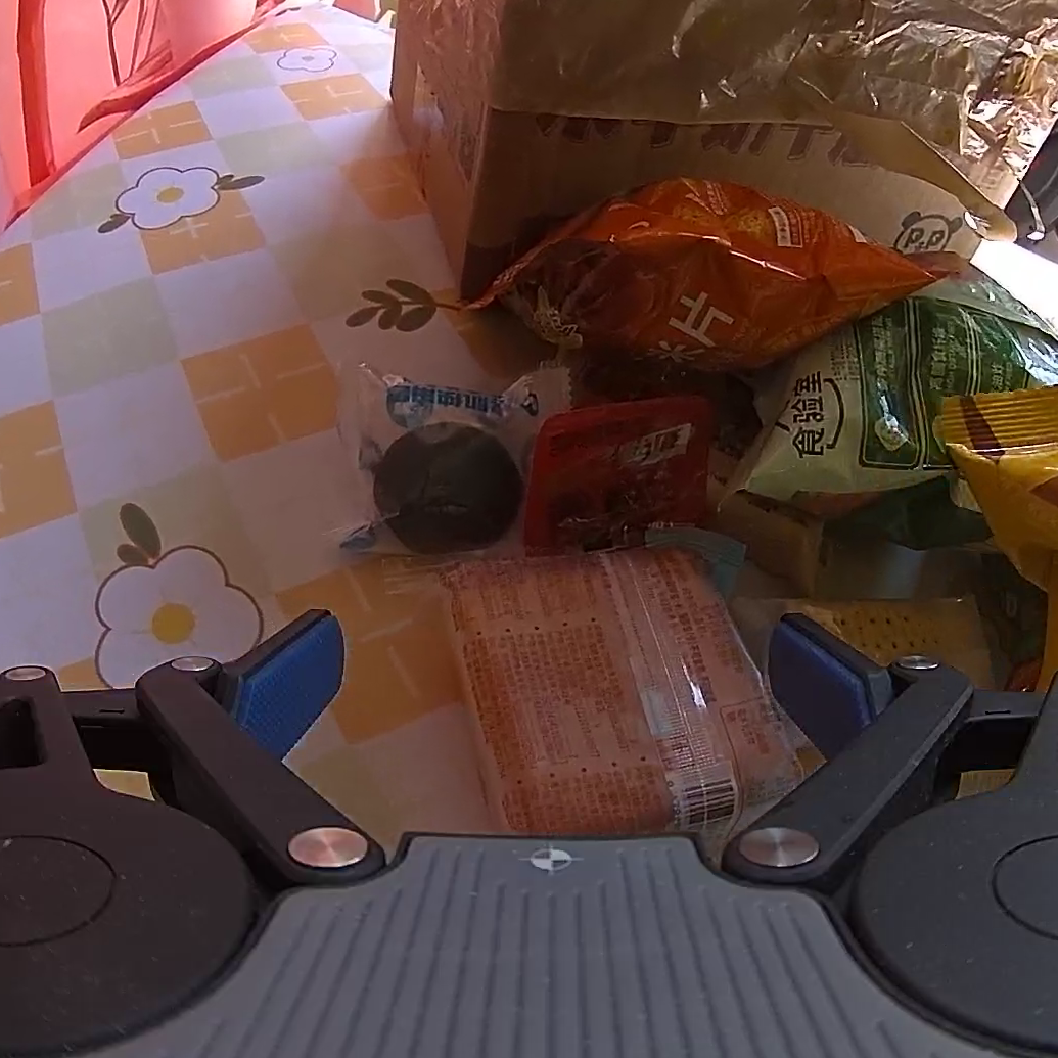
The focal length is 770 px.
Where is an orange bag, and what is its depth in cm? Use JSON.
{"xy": [711, 274], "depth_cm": 21.0}
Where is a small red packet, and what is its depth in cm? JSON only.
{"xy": [621, 467], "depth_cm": 23.2}
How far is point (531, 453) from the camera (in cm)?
22.0
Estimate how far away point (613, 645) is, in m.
0.196
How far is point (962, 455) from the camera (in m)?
0.165
